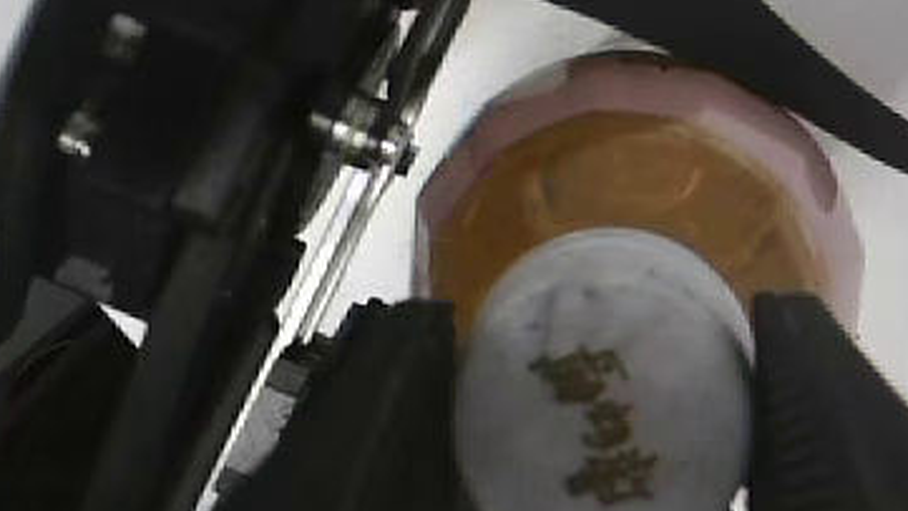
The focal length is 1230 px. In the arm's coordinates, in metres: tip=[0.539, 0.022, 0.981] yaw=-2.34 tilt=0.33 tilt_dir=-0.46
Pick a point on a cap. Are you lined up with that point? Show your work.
Cap: pixel (607, 401)
Where the gripper would land: (607, 390)
Error right in the image ≈ 0.001 m
Error up in the image ≈ 0.003 m
Image right, in the arm's axes = (cos(yaw), sin(yaw)) = (cos(-2.34), sin(-2.34)) = (-0.696, -0.718)
Image up, in the arm's axes = (-sin(yaw), cos(yaw)) = (0.718, -0.696)
Move = error right × image right + error up × image up = 0.001 × (-0.696, -0.718) + 0.003 × (0.718, -0.696) = (0.001, -0.003) m
Target = tip + move = (0.539, 0.022) + (0.001, -0.003) = (0.540, 0.019) m
Distance to move = √(0.001² + (-0.003)²) = 0.003 m
Lined up (within 0.02 m)? 0.003 < 0.02, so yes
